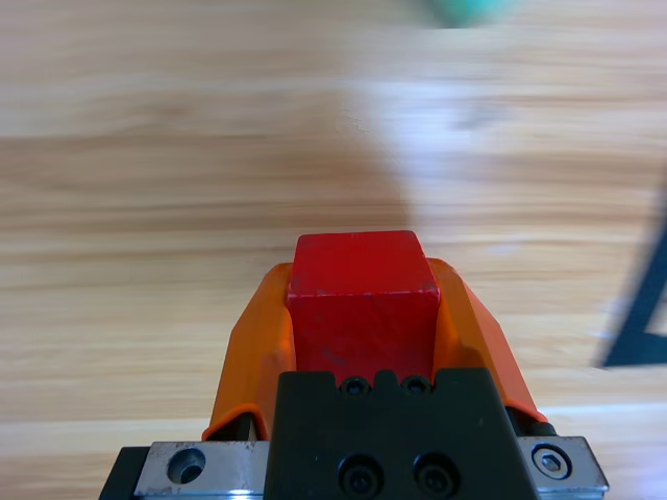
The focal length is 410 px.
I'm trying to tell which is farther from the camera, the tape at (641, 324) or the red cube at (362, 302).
The tape.
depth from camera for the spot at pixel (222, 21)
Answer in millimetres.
124 millimetres.
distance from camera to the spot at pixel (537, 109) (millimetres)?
139 millimetres.
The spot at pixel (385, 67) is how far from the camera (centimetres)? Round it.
13 centimetres.
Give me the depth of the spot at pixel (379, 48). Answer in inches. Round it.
5 inches.
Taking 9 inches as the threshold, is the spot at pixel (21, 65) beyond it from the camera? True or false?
False.
